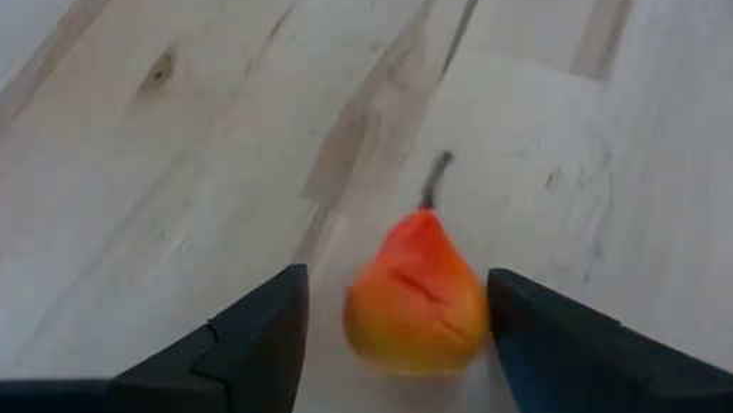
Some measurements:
- I want to know how far point (496, 100) is from the camera. Write numbers in words.
- Thirteen centimetres
- Any idea how far point (496, 100) is from point (342, 257)? Write numbers in words.
- Six centimetres
- How far does point (293, 248) lie from the point of view of this shot? Write numbers in words.
- Twelve centimetres
